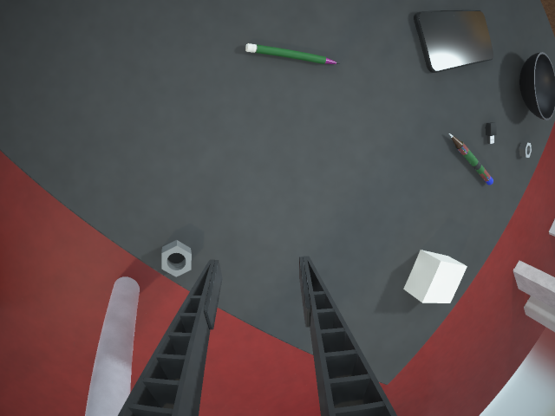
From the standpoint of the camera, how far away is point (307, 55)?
240 mm

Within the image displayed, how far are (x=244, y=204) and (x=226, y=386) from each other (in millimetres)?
1193

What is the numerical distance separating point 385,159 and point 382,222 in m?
0.07

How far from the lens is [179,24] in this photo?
20.5 cm

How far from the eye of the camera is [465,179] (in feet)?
1.17

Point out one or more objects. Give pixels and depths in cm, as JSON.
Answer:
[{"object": "block", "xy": [434, 277], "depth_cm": 32.8}, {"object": "plug", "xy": [491, 132], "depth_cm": 34.1}, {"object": "bowl", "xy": [542, 86], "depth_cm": 36.3}, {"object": "marker", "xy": [472, 159], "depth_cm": 33.8}, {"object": "pen", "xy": [288, 54], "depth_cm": 23.4}, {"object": "phone", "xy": [453, 38], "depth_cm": 28.4}]

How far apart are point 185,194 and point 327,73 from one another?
167 mm

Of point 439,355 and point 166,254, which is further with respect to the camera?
point 439,355

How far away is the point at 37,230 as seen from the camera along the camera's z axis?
0.75m

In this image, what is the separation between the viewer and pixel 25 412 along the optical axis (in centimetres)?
85.3

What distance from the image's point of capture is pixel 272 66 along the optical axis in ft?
0.79

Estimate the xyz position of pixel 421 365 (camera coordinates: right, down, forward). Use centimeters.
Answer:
(92.6, 102.1, 163.0)

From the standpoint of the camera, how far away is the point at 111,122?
210 mm

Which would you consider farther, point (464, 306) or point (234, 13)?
point (464, 306)

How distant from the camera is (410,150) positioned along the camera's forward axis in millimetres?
311

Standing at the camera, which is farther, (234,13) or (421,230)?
(421,230)

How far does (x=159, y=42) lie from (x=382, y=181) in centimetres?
25.4

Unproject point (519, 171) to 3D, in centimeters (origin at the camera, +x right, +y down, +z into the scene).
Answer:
(42.0, -6.4, 40.8)
